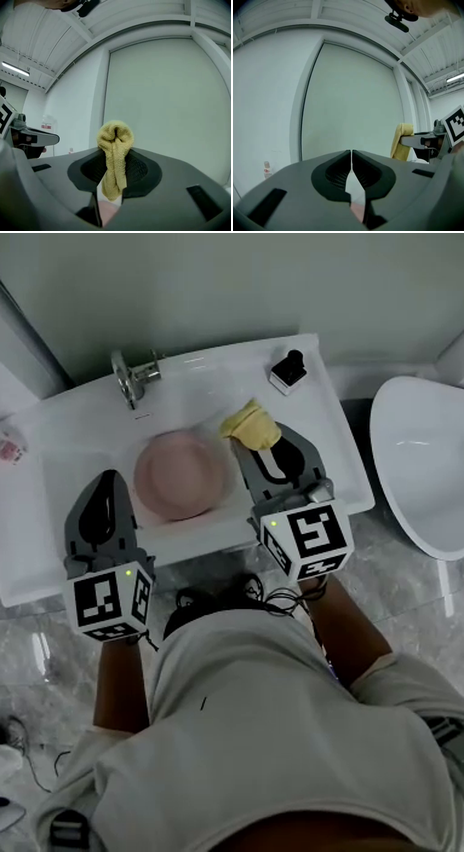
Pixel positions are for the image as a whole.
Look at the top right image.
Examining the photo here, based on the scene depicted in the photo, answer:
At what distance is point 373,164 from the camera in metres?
0.063

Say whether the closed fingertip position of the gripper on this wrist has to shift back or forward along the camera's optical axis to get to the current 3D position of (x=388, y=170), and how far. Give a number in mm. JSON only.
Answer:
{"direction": "back", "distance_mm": 61}

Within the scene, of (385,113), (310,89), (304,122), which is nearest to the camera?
(304,122)

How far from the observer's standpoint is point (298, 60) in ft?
1.499

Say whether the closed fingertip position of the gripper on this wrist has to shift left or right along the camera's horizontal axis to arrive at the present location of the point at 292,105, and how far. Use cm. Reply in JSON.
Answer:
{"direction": "left", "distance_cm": 40.2}

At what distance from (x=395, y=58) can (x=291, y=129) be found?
235.0cm

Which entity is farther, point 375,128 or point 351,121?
point 375,128

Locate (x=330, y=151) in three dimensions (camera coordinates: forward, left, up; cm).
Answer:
(56.7, 16.7, -33.0)

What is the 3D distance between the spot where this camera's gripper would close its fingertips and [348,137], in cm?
57.1

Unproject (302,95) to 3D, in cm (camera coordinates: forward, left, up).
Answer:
(56.8, 42.9, 19.0)

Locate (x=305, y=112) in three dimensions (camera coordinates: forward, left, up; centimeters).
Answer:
(56.1, 38.9, 3.1)

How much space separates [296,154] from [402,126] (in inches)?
27.04

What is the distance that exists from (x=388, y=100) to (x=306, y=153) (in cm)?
127.5

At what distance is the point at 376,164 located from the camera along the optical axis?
6.1cm

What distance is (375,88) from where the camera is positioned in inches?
36.99

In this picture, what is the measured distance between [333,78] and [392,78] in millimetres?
1341

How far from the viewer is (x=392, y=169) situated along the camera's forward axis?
48 millimetres

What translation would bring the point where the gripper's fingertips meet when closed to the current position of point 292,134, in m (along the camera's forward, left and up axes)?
(0.297, 0.412, -0.079)

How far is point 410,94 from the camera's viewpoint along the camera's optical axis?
1.131 meters

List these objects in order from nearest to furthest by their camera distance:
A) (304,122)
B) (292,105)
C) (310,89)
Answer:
1. (292,105)
2. (304,122)
3. (310,89)

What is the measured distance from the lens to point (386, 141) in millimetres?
825

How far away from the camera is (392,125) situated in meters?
0.929

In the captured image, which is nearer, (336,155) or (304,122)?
(336,155)

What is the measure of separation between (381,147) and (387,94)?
33.54 inches

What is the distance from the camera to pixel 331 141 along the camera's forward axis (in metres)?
0.592

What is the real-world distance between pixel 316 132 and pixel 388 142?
0.925 metres

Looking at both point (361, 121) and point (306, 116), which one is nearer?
point (306, 116)
